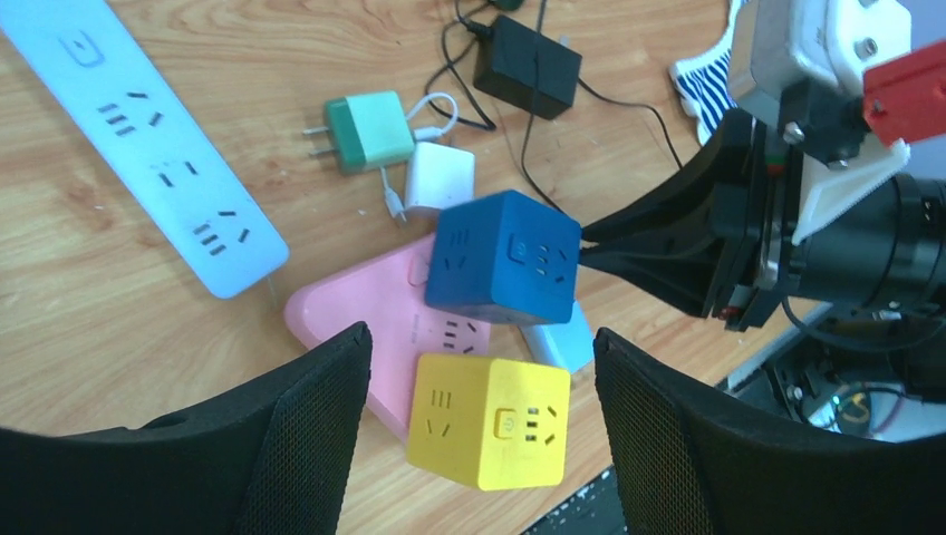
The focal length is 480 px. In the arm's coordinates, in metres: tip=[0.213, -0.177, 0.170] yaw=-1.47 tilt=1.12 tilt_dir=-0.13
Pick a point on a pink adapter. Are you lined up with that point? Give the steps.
Pink adapter: at (373, 294)
Going straight down, the gripper lands at: (384, 345)
Gap right in the picture ≈ -0.008 m
Gap up in the picture ≈ 0.026 m
Picture right, in the arm's axes = (cos(yaw), sin(yaw)) = (cos(-1.47), sin(-1.47)) = (0.101, -0.995)
Picture up, in the arm's axes = (-sin(yaw), cos(yaw)) = (0.995, 0.101)
Move = gap right · picture right + gap up · picture up = -0.008 · (0.101, -0.995) + 0.026 · (0.995, 0.101) = (0.025, 0.011) m
Target = tip + move = (0.213, -0.177) + (0.025, 0.011) = (0.238, -0.166) m
Length of the move = √(0.025² + 0.011²) = 0.027 m
Lined up (within 0.02 m)? 0.027 ≥ 0.02, so no
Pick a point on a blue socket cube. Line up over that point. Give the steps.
Blue socket cube: at (507, 242)
Going straight down, the gripper lands at: (384, 345)
Gap right in the picture ≈ 0.044 m
Gap up in the picture ≈ 0.050 m
Picture right, in the arm's axes = (cos(yaw), sin(yaw)) = (cos(-1.47), sin(-1.47)) = (0.101, -0.995)
Picture up, in the arm's axes = (-sin(yaw), cos(yaw)) = (0.995, 0.101)
Move = gap right · picture right + gap up · picture up = 0.044 · (0.101, -0.995) + 0.050 · (0.995, 0.101) = (0.054, -0.039) m
Target = tip + move = (0.213, -0.177) + (0.054, -0.039) = (0.267, -0.216) m
Length of the move = √(0.054² + (-0.039)²) = 0.067 m
Lined up before the move (within 0.02 m)? 0.067 ≥ 0.02, so no
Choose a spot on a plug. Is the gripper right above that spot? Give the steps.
Plug: at (488, 434)
Going straight down, the gripper lands at: (384, 345)
Gap right in the picture ≈ 0.035 m
Gap up in the picture ≈ -0.040 m
Picture right, in the arm's axes = (cos(yaw), sin(yaw)) = (cos(-1.47), sin(-1.47)) = (0.101, -0.995)
Picture up, in the arm's axes = (-sin(yaw), cos(yaw)) = (0.995, 0.101)
Move = gap right · picture right + gap up · picture up = 0.035 · (0.101, -0.995) + (-0.040) · (0.995, 0.101) = (-0.036, -0.039) m
Target = tip + move = (0.213, -0.177) + (-0.036, -0.039) = (0.177, -0.216) m
Length of the move = √((-0.036)² + (-0.039)²) = 0.053 m
Lined up (within 0.02 m)? 0.053 ≥ 0.02, so no
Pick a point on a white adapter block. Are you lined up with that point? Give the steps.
White adapter block: at (442, 166)
Going straight down, the gripper lands at: (384, 345)
Gap right in the picture ≈ 0.033 m
Gap up in the picture ≈ 0.113 m
Picture right, in the arm's axes = (cos(yaw), sin(yaw)) = (cos(-1.47), sin(-1.47)) = (0.101, -0.995)
Picture up, in the arm's axes = (-sin(yaw), cos(yaw)) = (0.995, 0.101)
Move = gap right · picture right + gap up · picture up = 0.033 · (0.101, -0.995) + 0.113 · (0.995, 0.101) = (0.116, -0.021) m
Target = tip + move = (0.213, -0.177) + (0.116, -0.021) = (0.329, -0.198) m
Length of the move = √(0.116² + (-0.021)²) = 0.118 m
Lined up (within 0.02 m)? 0.118 ≥ 0.02, so no
